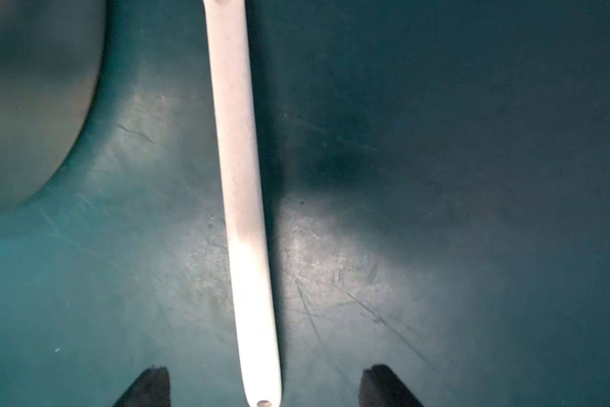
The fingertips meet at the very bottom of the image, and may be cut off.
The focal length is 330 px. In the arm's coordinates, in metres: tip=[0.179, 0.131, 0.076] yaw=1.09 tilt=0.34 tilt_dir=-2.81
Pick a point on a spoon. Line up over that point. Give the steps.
Spoon: pixel (237, 130)
Where the gripper would land: (296, 281)
Gap right in the picture ≈ -0.027 m
Gap up in the picture ≈ 0.069 m
Picture right, in the arm's axes = (cos(yaw), sin(yaw)) = (cos(1.09), sin(1.09)) = (0.462, 0.887)
Picture up, in the arm's axes = (-sin(yaw), cos(yaw)) = (-0.887, 0.462)
Move = gap right · picture right + gap up · picture up = -0.027 · (0.462, 0.887) + 0.069 · (-0.887, 0.462) = (-0.074, 0.008) m
Goal = tip + move = (0.179, 0.131) + (-0.074, 0.008) = (0.105, 0.139) m
Length of the move = √((-0.074)² + 0.008²) = 0.074 m
Already lined up (within 0.02 m)? 0.074 ≥ 0.02, so no
